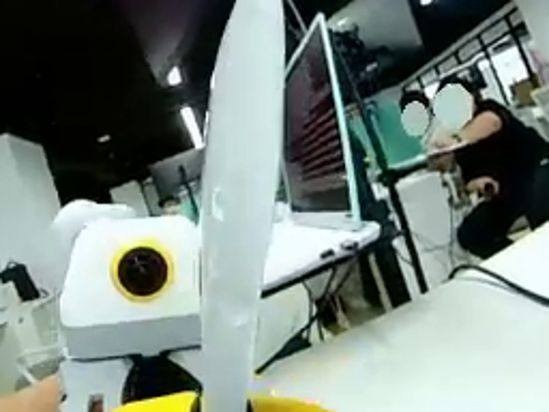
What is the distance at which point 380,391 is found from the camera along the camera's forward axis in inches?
9.47

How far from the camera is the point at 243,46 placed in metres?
0.06

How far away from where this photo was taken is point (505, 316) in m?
0.26

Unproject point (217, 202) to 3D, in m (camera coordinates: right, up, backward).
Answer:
(-0.008, 0.000, -0.066)

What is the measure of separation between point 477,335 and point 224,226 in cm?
24.6

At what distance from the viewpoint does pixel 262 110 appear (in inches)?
2.51

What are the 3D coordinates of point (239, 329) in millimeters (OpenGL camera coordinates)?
(-5, -20, -71)

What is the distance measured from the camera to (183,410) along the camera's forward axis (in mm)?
96

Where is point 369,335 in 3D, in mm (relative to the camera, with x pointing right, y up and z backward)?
(75, -100, -336)

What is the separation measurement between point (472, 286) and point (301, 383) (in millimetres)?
163

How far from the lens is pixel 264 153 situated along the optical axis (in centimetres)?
6.5

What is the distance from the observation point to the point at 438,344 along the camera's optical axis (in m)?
0.27

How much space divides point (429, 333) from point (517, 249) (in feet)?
0.51

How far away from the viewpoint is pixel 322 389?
0.897 ft

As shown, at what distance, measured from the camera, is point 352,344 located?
0.33 meters
